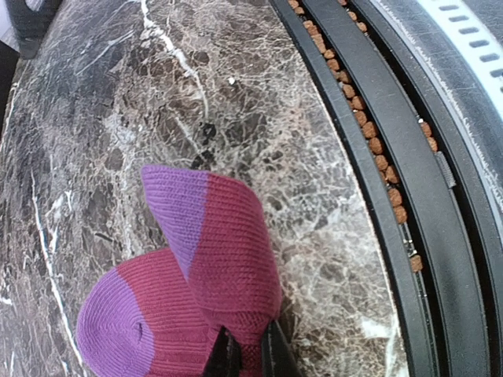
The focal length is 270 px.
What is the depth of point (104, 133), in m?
0.169
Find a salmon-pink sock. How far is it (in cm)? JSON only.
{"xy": [208, 215], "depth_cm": 8.5}
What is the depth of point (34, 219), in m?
0.178
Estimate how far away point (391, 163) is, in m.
0.111
